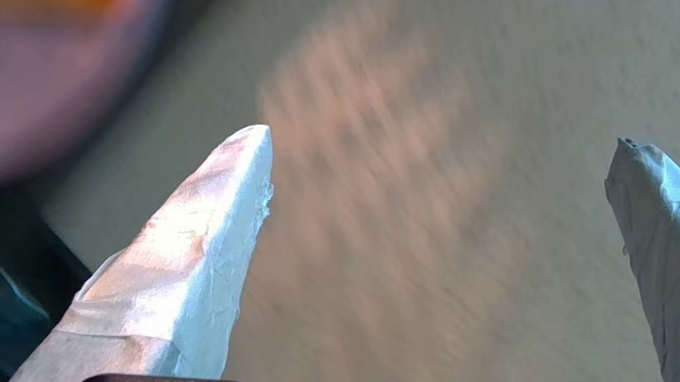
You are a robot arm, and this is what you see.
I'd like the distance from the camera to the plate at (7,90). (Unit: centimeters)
18.4 centimeters

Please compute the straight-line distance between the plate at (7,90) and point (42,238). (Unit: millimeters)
117 millimeters

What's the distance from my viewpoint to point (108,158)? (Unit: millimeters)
259 millimeters

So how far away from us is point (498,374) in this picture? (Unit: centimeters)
21.2 centimeters

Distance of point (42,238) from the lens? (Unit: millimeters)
278 millimeters

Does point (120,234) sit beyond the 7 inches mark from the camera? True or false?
true

